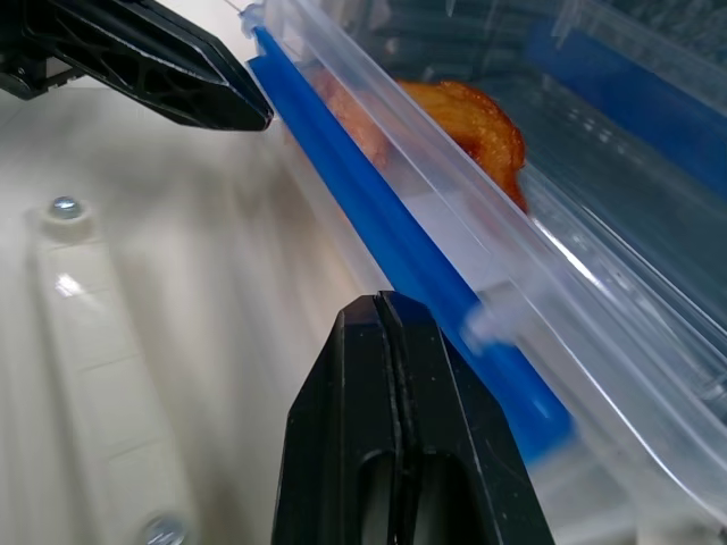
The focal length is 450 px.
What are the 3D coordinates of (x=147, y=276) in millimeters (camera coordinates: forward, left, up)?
(166, 78, -2)

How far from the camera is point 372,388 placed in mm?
62

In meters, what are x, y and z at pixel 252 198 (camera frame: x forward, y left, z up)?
(0.216, 0.050, 0.035)

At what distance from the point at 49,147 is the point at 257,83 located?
4.55 inches

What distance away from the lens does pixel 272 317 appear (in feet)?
0.57

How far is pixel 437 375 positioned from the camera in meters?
0.07

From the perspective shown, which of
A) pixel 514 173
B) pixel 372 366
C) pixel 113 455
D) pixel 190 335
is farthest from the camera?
pixel 514 173

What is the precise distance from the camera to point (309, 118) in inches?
5.61

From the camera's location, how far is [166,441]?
0.410 feet

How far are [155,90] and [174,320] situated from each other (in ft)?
0.26

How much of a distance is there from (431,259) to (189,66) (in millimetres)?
97

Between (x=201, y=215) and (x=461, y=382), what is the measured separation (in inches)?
6.47

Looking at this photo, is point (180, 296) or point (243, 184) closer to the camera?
point (180, 296)

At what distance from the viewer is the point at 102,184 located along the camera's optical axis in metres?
0.20

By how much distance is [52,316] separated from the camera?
14.0cm

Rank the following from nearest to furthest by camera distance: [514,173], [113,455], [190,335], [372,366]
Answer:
[372,366]
[113,455]
[190,335]
[514,173]

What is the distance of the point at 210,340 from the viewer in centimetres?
15.7

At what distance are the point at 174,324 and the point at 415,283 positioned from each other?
3.51 inches

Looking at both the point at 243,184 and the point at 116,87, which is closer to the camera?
the point at 116,87

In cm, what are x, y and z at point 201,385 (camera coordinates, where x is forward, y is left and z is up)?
(14.2, 5.0, -3.7)

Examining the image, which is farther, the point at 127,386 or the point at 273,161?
the point at 273,161

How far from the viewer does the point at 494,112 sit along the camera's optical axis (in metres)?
0.20

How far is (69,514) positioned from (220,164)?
0.17 metres
